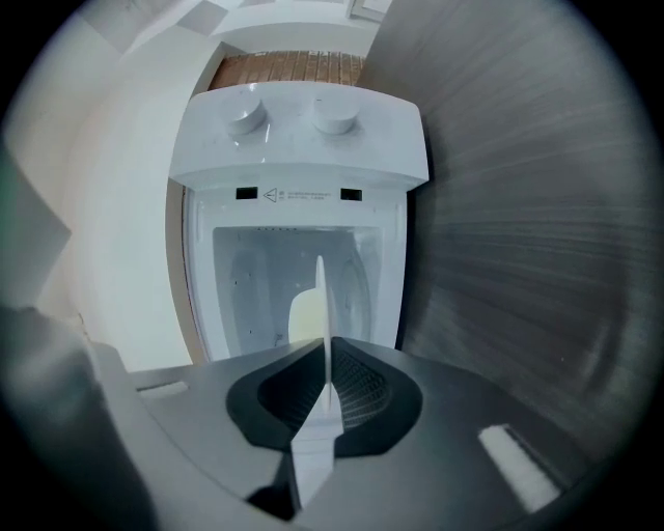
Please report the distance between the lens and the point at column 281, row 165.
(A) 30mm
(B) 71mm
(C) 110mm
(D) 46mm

(C) 110mm

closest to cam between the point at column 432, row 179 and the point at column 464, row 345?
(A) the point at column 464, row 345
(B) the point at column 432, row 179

(A) the point at column 464, row 345

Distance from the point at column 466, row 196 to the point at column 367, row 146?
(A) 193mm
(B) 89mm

(B) 89mm

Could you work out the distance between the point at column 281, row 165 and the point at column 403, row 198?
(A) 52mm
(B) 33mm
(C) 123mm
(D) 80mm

(C) 123mm

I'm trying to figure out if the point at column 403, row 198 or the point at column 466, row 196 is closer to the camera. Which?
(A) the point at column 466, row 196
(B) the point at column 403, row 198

(A) the point at column 466, row 196

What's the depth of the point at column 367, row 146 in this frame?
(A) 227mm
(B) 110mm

(B) 110mm

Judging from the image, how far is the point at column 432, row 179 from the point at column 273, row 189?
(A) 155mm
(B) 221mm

(A) 155mm

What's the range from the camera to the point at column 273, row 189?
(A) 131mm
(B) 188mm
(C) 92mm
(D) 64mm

(A) 131mm

